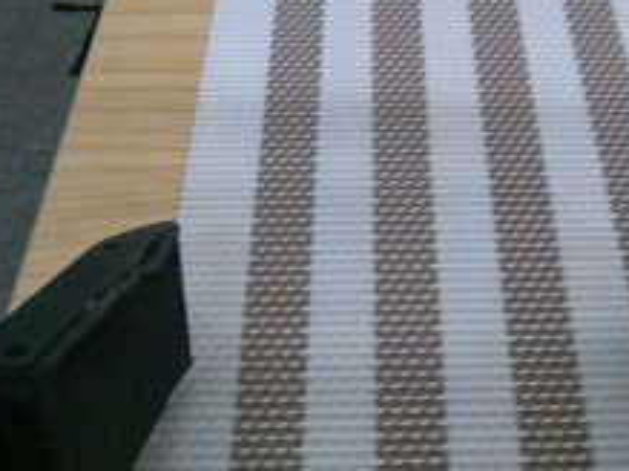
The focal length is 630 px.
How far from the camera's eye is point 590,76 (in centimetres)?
12.9

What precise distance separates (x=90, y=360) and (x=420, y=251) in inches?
2.48

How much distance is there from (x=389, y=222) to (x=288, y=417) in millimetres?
39

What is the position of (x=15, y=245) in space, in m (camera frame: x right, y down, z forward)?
(-0.400, 0.013, 0.898)

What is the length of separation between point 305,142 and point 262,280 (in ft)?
0.102

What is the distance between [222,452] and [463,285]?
49 mm

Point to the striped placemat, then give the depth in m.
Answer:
(527, 162), 0.120 m

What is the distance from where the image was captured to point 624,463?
0.304 ft

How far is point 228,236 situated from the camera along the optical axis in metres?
0.119

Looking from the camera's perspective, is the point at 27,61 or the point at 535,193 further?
the point at 27,61

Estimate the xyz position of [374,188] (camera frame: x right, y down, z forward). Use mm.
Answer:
(12, -9, 121)

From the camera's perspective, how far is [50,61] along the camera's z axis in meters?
1.058

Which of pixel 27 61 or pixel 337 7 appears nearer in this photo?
pixel 337 7

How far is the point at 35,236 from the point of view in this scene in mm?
124

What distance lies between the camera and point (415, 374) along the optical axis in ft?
0.338

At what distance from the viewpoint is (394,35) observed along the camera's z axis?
0.139 meters

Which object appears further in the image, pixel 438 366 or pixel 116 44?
pixel 116 44

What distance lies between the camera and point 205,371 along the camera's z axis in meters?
0.108
